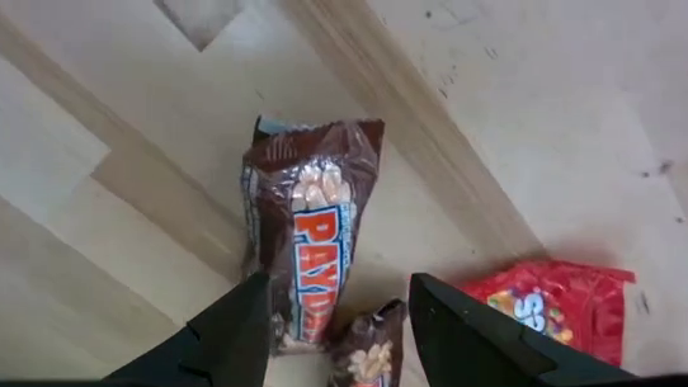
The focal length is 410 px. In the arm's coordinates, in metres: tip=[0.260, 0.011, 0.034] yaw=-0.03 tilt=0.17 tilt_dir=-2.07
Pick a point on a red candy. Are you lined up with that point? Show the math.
Red candy: at (550, 305)
Where the gripper would land: (352, 257)
Gap right in the image ~ 0.076 m
Gap up in the image ~ -0.033 m
Image right, in the arm's axes = (cos(yaw), sin(yaw)) = (cos(-0.03), sin(-0.03)) = (1.000, -0.030)
Image up, in the arm's axes = (-sin(yaw), cos(yaw)) = (0.030, 1.000)
Move = gap right * image right + gap up * image up = 0.076 * (1.000, -0.030) + (-0.033) * (0.030, 1.000) = (0.075, -0.035) m
New position = tip + move = (0.260, 0.011) + (0.075, -0.035) = (0.335, -0.024) m
Distance to move = sqrt(0.075**2 + (-0.035)**2) = 0.083 m
Lined up (within 0.02 m)? 0.083 >= 0.02, so no
